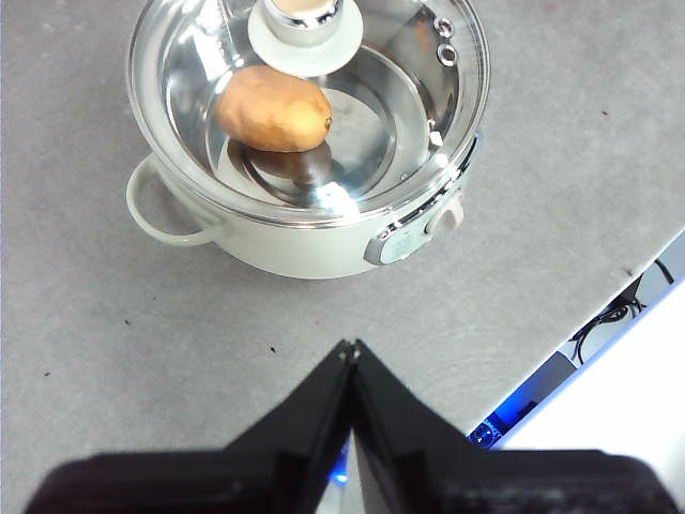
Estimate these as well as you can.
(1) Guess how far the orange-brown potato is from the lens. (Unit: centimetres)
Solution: 33.4 centimetres
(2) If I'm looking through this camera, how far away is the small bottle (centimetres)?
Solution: I can't tell, because I don't see any small bottle.
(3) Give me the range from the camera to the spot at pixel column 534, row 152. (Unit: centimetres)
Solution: 47.4 centimetres
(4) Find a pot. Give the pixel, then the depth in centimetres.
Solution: column 305, row 230, 30.8 centimetres
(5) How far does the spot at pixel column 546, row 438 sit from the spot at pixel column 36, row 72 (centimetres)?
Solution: 59.4 centimetres
